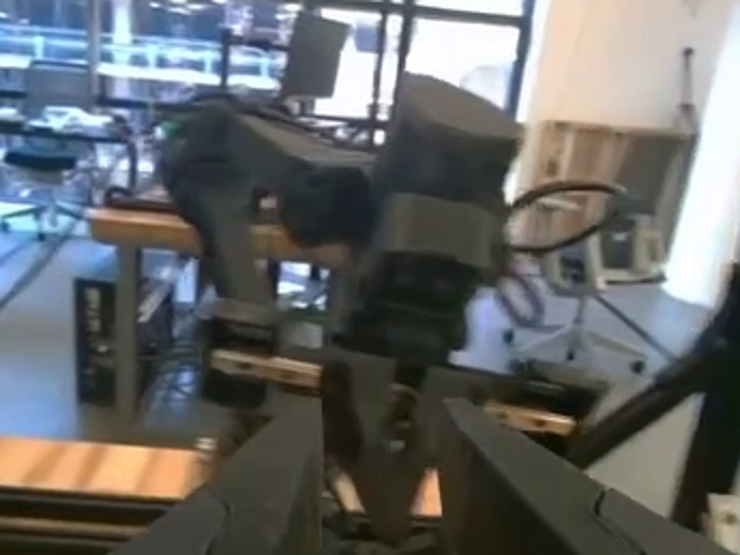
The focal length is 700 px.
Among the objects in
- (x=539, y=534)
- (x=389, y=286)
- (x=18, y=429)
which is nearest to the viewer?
(x=539, y=534)

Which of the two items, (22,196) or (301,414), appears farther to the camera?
(22,196)

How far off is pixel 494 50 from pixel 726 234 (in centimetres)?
168.2

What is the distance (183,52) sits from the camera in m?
4.175

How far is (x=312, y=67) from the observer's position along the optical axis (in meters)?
2.918

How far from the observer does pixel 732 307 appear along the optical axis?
53.3cm

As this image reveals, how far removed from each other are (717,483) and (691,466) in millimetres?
24

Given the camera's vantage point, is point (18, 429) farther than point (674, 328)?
No

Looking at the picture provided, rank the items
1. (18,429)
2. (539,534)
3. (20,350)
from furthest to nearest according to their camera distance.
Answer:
1. (20,350)
2. (18,429)
3. (539,534)

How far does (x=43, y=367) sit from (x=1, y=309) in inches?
26.39

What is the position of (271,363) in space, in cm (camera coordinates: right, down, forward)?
(-4.5, 3.9, 31.3)

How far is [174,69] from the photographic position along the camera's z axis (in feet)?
13.783

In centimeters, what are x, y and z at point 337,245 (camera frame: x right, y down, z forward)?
(-2.0, -1.9, 42.4)

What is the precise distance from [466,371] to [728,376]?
0.336 metres

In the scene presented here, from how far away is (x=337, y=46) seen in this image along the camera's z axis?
118.89 inches

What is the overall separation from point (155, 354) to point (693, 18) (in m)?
3.445

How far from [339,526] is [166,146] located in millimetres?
365

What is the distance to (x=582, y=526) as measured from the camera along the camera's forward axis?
0.217 ft

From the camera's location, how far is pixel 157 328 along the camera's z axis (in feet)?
7.526

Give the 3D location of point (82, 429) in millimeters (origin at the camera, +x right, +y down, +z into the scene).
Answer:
(-939, 497, 2190)

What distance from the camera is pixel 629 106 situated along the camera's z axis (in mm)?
4074

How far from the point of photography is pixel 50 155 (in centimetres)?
374.0
